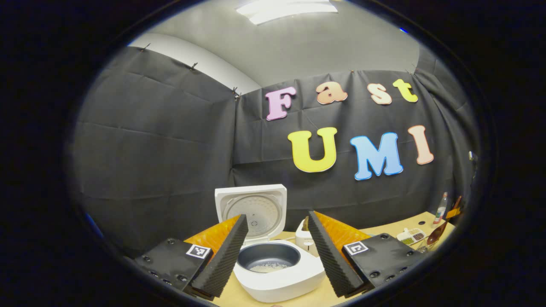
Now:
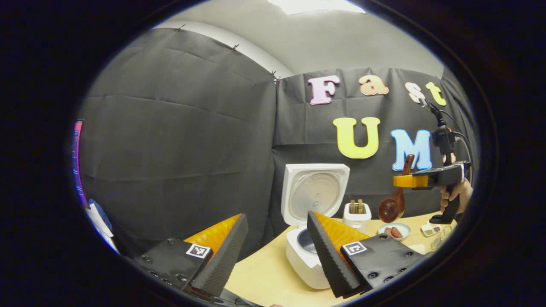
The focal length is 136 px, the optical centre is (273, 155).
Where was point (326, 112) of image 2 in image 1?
[282, 127]
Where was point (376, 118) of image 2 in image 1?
[333, 127]
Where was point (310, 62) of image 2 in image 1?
[277, 74]
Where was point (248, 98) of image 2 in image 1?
[205, 119]
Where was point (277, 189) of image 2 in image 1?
hidden
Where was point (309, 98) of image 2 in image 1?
[266, 113]
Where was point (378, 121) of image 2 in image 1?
[334, 130]
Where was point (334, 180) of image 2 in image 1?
[269, 201]
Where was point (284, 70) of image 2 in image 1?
[248, 85]
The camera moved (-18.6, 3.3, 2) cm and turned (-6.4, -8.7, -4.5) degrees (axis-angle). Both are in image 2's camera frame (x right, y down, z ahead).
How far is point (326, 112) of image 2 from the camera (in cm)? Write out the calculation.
Match in image 1: (282, 127)
Lens distortion: too large to triangulate
Depth by eye ≈ 102.2 cm
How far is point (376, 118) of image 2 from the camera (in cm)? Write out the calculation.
Match in image 1: (333, 127)
Lens distortion: too large to triangulate
Depth by eye ≈ 76.5 cm
